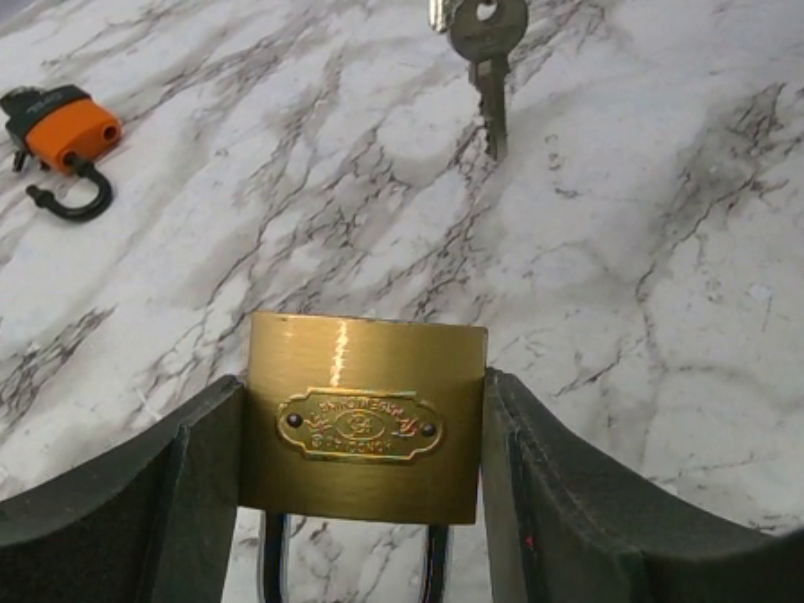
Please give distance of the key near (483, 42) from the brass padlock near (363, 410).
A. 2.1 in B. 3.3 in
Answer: B
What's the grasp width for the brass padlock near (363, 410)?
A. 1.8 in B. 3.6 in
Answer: A
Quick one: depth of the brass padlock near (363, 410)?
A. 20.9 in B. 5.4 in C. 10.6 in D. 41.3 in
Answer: B
